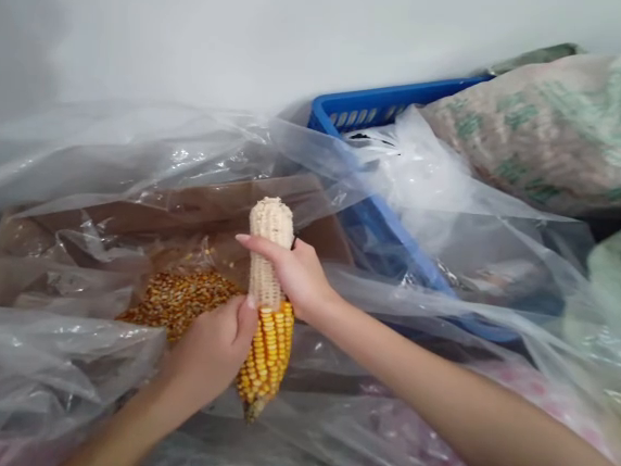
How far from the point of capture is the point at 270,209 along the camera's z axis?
1.097 ft

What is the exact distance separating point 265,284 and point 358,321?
0.09 metres

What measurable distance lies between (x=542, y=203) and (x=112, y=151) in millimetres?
594

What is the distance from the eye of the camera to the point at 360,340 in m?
0.30

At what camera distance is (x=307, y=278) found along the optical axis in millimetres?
313

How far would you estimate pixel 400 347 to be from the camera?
294 mm

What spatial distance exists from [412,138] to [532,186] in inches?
6.61

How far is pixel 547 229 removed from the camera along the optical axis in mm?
390

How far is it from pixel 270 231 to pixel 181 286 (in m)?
0.41

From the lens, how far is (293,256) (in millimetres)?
317

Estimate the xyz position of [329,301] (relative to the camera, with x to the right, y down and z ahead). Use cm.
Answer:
(1.5, 7.4, 30.8)

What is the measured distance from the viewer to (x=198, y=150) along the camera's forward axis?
477 millimetres

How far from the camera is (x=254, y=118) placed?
1.503 ft

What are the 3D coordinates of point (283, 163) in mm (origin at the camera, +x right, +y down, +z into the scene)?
(-41, -135, 483)

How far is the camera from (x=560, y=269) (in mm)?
358

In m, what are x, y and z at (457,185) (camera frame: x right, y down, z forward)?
(0.181, -0.080, 0.432)
